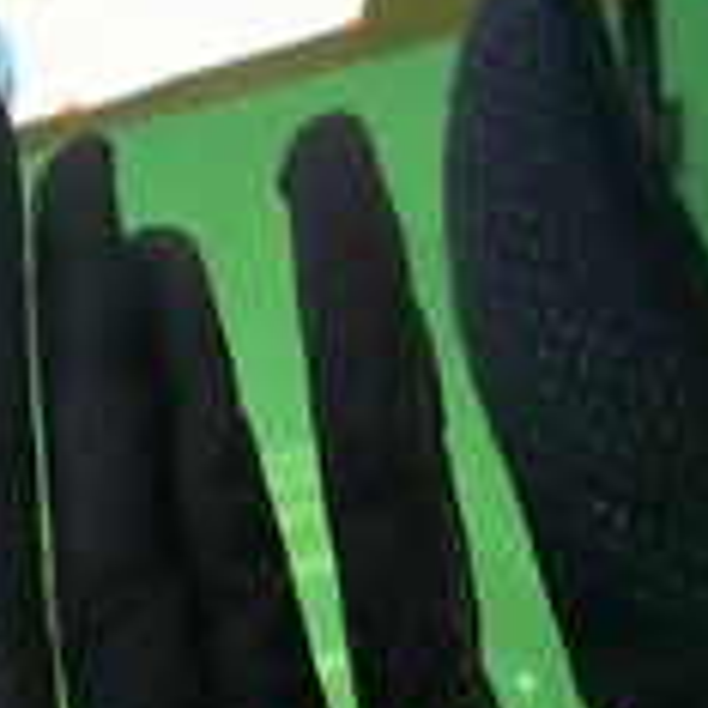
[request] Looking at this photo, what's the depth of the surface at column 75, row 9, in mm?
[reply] 267 mm
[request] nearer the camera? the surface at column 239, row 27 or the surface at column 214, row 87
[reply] the surface at column 239, row 27
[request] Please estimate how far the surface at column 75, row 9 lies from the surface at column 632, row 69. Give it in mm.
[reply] 355 mm
